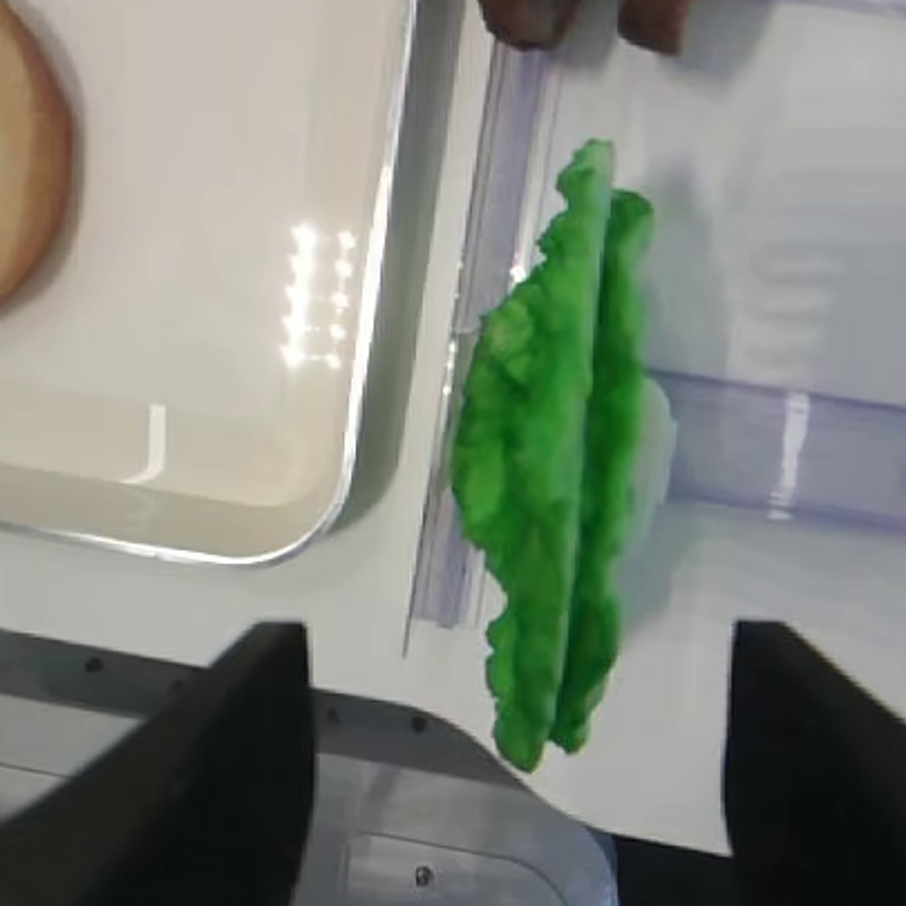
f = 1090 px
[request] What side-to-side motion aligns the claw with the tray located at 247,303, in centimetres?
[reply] left: 7.0
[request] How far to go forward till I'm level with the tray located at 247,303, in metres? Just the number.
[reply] 0.179
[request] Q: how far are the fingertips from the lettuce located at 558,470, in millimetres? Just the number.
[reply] 46
